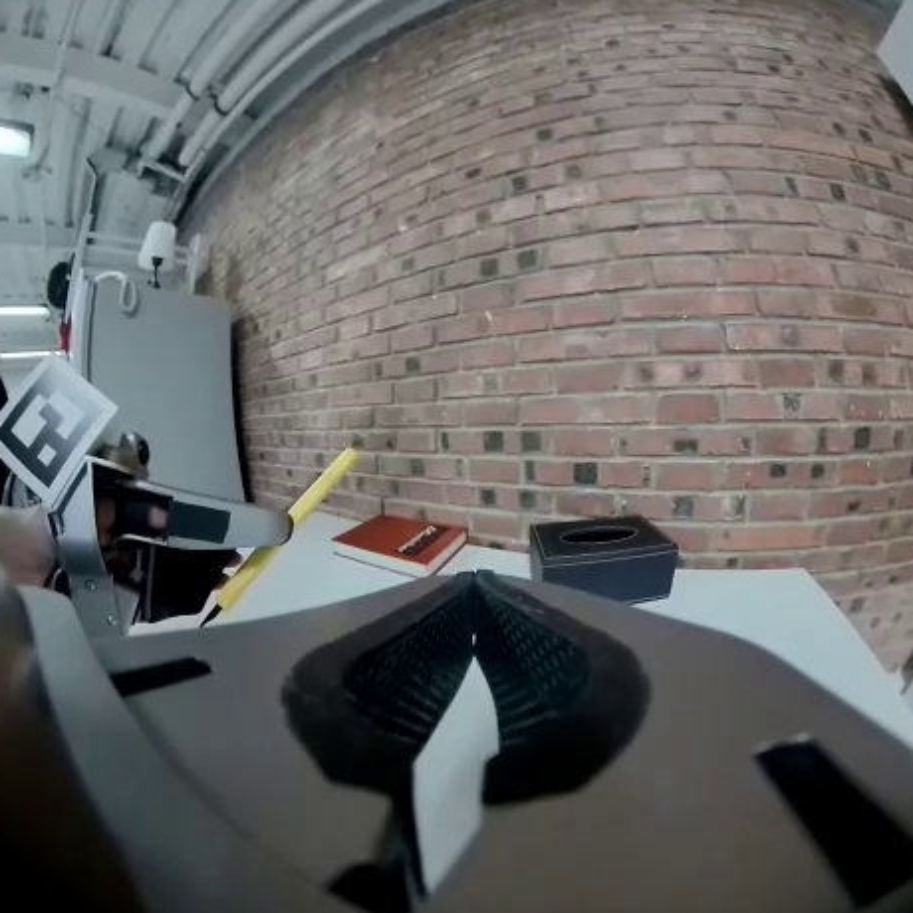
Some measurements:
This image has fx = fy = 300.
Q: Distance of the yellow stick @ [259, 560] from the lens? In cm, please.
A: 15.9cm
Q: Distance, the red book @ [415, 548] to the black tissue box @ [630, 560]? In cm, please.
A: 37.2cm
